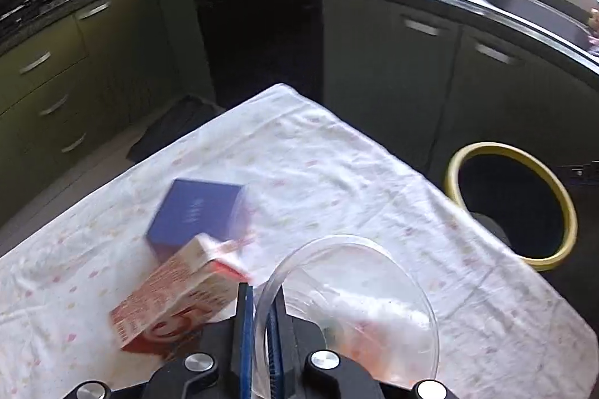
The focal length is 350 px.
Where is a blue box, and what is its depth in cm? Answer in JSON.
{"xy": [193, 208], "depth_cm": 32.0}
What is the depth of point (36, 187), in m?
1.38
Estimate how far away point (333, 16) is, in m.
0.84
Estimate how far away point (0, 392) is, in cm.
26.1
